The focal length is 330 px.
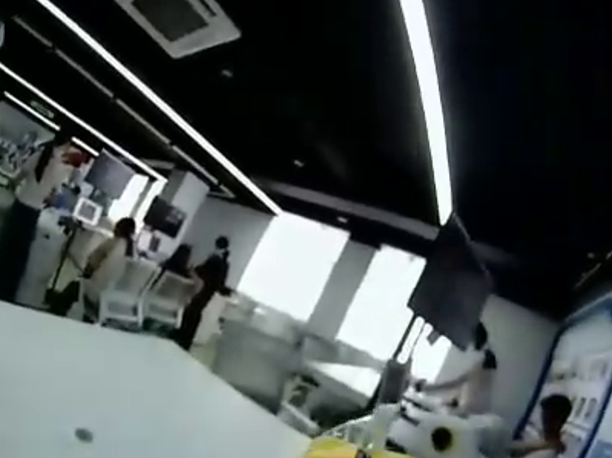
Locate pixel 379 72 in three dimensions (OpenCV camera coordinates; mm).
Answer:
(486, -1201, 2208)

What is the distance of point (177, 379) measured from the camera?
894mm

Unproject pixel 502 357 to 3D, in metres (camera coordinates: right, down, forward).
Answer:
(2.684, 1.701, 3.617)

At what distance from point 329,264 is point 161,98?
12.211 feet

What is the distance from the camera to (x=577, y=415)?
65.18 inches

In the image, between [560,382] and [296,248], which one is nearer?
[560,382]

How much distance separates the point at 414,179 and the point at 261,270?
3.43 metres

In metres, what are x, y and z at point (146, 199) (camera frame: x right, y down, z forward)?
(-3.448, -0.772, 6.430)

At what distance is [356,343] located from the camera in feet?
15.43

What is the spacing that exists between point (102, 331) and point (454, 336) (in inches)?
52.40

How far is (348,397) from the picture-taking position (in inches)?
80.55

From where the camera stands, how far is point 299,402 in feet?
7.35

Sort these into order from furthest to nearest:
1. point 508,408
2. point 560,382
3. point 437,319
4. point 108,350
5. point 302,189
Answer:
point 302,189 > point 508,408 > point 560,382 > point 437,319 > point 108,350

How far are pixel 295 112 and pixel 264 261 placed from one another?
10.939 ft

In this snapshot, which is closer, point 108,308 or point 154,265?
point 108,308

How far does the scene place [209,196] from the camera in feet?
22.94

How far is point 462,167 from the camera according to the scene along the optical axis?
8.848 feet

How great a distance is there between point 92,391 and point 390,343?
454.5 cm

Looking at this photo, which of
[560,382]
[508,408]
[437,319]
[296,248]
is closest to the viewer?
[437,319]

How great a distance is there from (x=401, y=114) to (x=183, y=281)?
249.6cm

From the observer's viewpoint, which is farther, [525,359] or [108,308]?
[525,359]

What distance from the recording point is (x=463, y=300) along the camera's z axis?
1.14 m

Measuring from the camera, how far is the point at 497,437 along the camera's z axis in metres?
0.21
